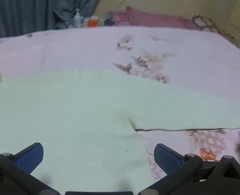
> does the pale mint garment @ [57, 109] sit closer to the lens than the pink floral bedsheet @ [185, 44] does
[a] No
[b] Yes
b
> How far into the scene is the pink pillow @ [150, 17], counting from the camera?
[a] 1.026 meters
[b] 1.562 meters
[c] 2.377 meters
b
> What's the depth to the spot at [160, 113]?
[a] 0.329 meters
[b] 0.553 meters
a
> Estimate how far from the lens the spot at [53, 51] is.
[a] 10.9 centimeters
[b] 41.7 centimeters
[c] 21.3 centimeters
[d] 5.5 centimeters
b
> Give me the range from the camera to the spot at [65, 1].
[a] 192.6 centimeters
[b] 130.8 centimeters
b
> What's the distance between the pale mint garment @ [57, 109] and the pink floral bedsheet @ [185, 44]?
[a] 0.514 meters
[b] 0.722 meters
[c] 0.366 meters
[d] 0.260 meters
a
